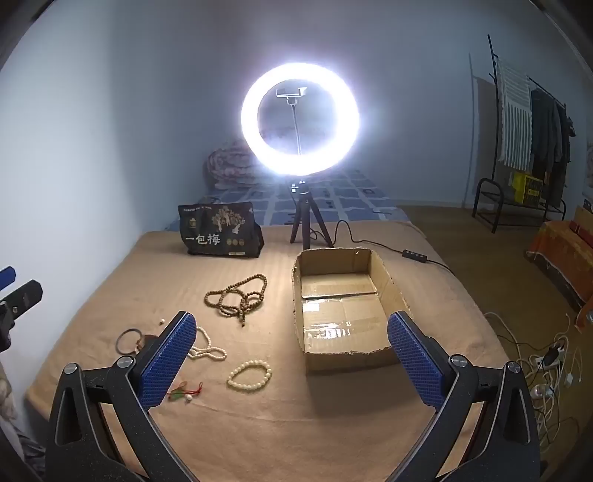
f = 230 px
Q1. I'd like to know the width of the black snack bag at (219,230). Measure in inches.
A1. 5.7 in.

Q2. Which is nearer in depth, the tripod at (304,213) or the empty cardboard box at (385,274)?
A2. The empty cardboard box.

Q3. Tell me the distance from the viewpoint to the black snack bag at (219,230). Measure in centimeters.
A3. 59.3 cm.

